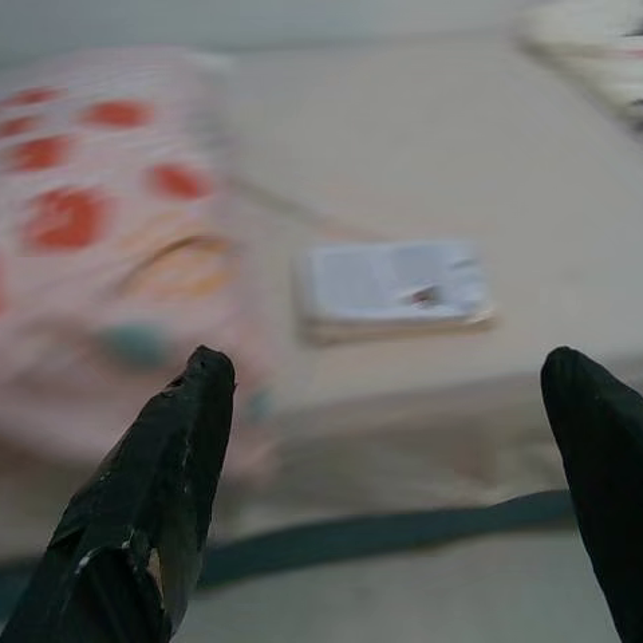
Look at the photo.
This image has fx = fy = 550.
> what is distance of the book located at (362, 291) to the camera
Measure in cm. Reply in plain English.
In camera coordinates, the book located at (362, 291) has a depth of 58.9 centimetres.
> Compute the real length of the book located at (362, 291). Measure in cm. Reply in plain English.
Along its longest axis, the book located at (362, 291) measures 20.3 centimetres.
